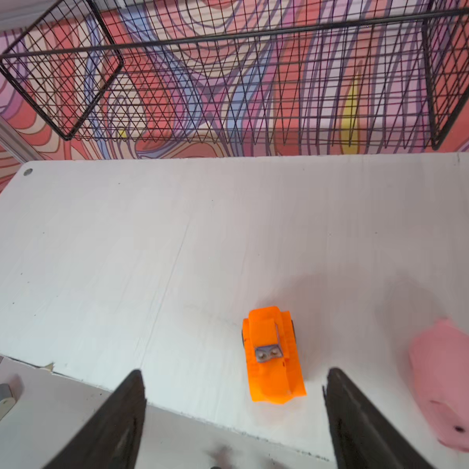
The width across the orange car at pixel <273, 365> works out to 1 inch.
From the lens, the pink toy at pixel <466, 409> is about 4 inches away.
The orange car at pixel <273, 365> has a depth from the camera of 5 inches.
